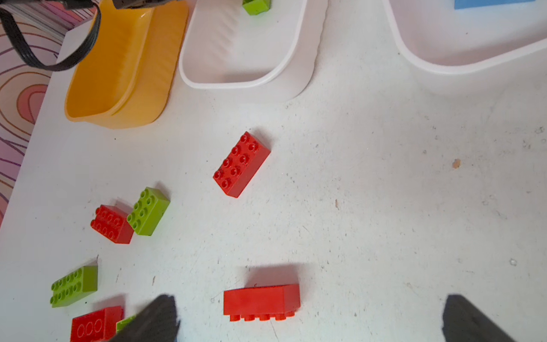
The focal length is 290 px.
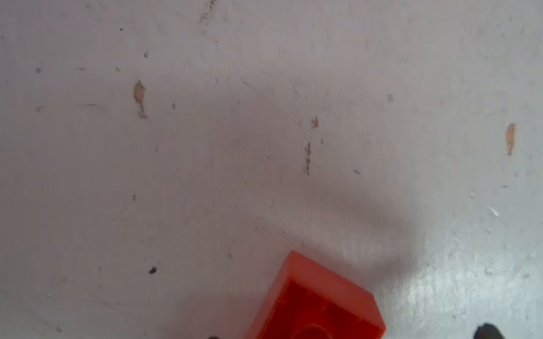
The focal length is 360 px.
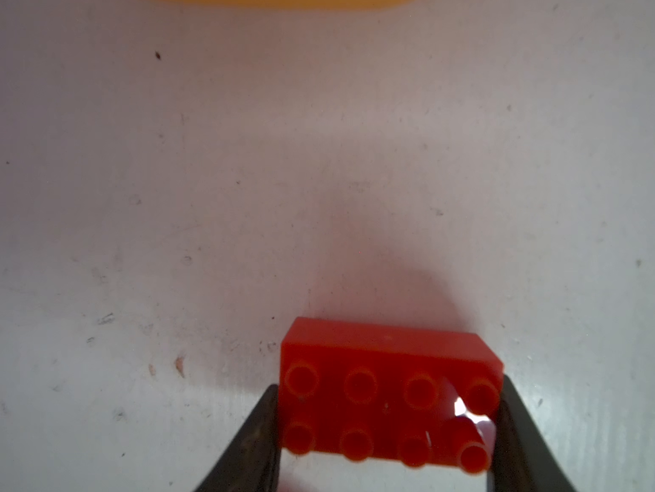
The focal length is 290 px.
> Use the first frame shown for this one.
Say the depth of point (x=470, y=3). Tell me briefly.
The range from the camera to point (x=470, y=3) is 0.236 m.
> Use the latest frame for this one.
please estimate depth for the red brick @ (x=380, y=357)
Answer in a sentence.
Along the camera's viewing axis, the red brick @ (x=380, y=357) is 0.082 m out.
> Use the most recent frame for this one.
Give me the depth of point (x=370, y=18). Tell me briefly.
Point (x=370, y=18) lies at roughly 0.093 m from the camera.
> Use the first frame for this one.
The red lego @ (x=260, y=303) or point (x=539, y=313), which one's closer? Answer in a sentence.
Looking at point (x=539, y=313) and the red lego @ (x=260, y=303), what sits nearer the lens is point (x=539, y=313).
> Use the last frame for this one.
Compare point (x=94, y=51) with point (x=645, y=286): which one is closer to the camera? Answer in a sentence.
Between point (x=94, y=51) and point (x=645, y=286), the one closer to the camera is point (x=645, y=286).
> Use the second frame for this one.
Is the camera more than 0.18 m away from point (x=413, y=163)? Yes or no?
no
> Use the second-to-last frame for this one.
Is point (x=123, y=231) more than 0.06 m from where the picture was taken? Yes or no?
yes
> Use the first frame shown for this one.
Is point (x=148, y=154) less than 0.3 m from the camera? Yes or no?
no
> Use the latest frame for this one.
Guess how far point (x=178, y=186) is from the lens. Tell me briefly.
Judging by eye, point (x=178, y=186) is 0.112 m from the camera.
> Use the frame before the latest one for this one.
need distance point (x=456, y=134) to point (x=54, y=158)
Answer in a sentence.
A straight line from point (x=456, y=134) to point (x=54, y=158) would be 0.130 m long.
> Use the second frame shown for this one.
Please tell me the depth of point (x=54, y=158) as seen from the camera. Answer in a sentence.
From where the picture was taken, point (x=54, y=158) is about 0.124 m away.
